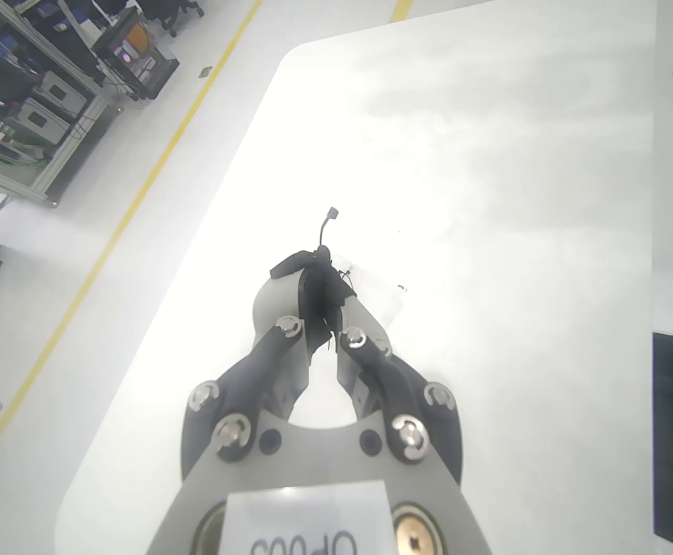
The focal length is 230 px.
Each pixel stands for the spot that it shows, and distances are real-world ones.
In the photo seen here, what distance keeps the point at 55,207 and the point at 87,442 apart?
2.23m

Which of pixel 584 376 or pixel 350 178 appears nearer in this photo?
pixel 584 376

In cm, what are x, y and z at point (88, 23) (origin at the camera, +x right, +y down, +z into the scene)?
(-206.8, -222.0, 205.9)

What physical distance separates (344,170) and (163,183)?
1.91 m

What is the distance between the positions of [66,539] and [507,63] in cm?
94.5

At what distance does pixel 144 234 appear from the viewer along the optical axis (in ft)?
5.34

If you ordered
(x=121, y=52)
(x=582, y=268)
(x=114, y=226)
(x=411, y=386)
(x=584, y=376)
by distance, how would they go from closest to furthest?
1. (x=411, y=386)
2. (x=584, y=376)
3. (x=582, y=268)
4. (x=114, y=226)
5. (x=121, y=52)

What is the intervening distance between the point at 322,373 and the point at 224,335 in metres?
0.17

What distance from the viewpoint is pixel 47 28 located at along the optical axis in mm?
1921

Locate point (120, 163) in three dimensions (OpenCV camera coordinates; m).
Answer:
(-1.796, -0.989, 2.070)

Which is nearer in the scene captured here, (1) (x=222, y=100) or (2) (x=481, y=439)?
(2) (x=481, y=439)

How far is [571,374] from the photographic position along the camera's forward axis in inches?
8.36

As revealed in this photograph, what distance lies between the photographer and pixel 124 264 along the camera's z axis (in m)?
1.60

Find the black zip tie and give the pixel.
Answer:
(333, 213)

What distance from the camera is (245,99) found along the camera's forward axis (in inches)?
68.93

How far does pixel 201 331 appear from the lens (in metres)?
0.38

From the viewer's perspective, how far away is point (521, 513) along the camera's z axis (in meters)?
0.19

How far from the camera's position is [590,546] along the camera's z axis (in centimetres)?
17.6
